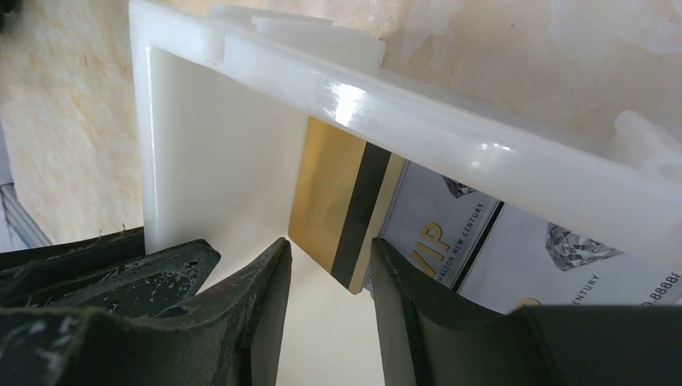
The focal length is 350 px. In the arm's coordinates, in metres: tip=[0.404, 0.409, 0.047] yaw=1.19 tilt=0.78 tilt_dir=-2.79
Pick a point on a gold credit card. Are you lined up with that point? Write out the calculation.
Gold credit card: pixel (349, 172)
Going straight down, the gripper lands at: (344, 234)
Error right in the picture ≈ 0.002 m
Error up in the picture ≈ 0.030 m
Picture right, in the arm's axes = (cos(yaw), sin(yaw)) = (cos(1.19), sin(1.19)) = (0.372, 0.928)
Picture up, in the arm's axes = (-sin(yaw), cos(yaw)) = (-0.928, 0.372)
Move = error right × picture right + error up × picture up = 0.002 × (0.372, 0.928) + 0.030 × (-0.928, 0.372) = (-0.027, 0.013) m
Goal = tip + move = (0.404, 0.409) + (-0.027, 0.013) = (0.377, 0.422) m
Length of the move = √((-0.027)² + 0.013²) = 0.030 m
Lined up (within 0.02 m)? 0.030 ≥ 0.02, so no
